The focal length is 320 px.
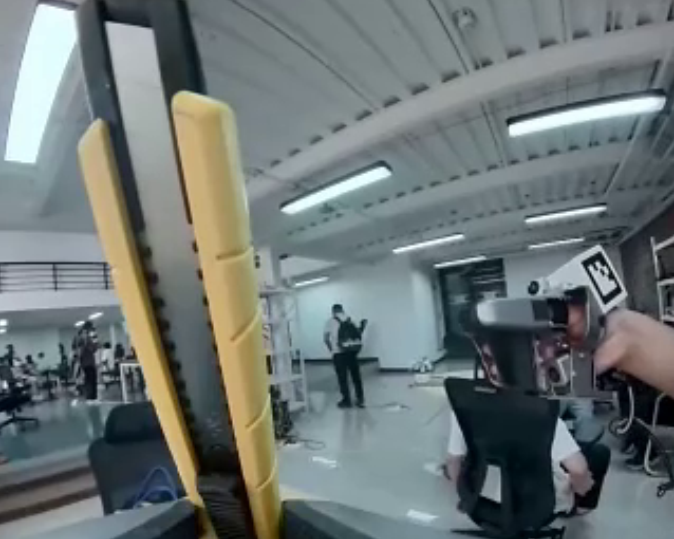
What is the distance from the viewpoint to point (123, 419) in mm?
1021

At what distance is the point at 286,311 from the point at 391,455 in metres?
2.715

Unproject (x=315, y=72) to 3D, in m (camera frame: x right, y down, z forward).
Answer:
(-0.077, -1.316, 2.115)

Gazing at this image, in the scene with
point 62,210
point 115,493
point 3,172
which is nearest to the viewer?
point 115,493

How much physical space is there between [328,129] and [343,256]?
2.996 metres

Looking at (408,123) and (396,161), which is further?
(396,161)

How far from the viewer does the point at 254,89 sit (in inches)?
83.36

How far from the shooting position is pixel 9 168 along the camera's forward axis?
175.9 cm

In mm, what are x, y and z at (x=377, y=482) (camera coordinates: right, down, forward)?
(430, 1718, 2351)

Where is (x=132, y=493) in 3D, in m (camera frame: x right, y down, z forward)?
(-0.758, 0.860, 0.860)

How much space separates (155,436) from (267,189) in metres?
2.755

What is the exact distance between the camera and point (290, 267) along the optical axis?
18.496 feet

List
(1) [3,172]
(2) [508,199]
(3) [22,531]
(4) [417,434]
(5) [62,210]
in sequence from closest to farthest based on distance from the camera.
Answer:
(3) [22,531] < (1) [3,172] < (5) [62,210] < (4) [417,434] < (2) [508,199]

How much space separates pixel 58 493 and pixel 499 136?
5.287 m

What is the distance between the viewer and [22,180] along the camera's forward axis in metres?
1.984

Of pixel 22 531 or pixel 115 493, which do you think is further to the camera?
pixel 22 531

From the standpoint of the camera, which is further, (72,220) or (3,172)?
(72,220)

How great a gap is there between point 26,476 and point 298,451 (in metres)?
2.807

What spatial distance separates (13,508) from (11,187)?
2852 millimetres

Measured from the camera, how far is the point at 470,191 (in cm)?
430.3

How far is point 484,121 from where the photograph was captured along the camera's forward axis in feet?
9.812

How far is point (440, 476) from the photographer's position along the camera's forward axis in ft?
7.919

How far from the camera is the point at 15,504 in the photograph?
1200 millimetres
